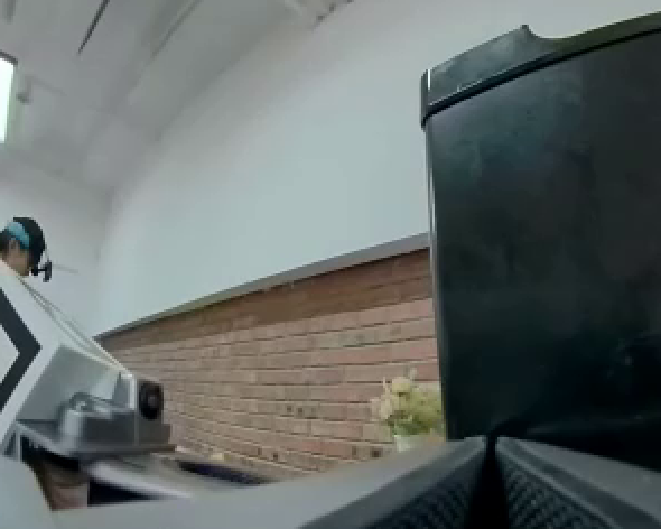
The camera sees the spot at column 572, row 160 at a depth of 0.098 meters.
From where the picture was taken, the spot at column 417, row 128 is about 0.980 meters away.
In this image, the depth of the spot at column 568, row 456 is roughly 0.073 meters.
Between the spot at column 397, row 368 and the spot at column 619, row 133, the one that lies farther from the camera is the spot at column 397, row 368.
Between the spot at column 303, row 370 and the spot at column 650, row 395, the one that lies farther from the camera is the spot at column 303, row 370.
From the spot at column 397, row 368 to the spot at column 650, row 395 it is 0.968 meters.
